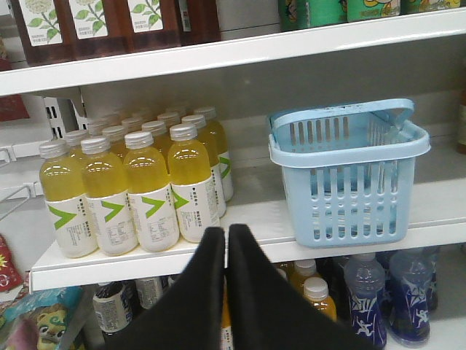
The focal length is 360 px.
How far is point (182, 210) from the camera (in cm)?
54.8
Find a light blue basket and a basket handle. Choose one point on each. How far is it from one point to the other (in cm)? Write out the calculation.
Light blue basket: pixel (345, 157), depth ≈ 43.3 cm
Basket handle: pixel (384, 109), depth ≈ 43.3 cm
Offset across the image ≈ 7.4 cm
Depth offset = 43.3 - 43.3 = 0.0 cm
Total distance = sqrt(offset across the image^2 + depth offset^2) = sqrt(7.4^2 + 0.0^2) = 7.4 cm
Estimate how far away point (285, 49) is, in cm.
44.8
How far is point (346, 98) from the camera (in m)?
0.813
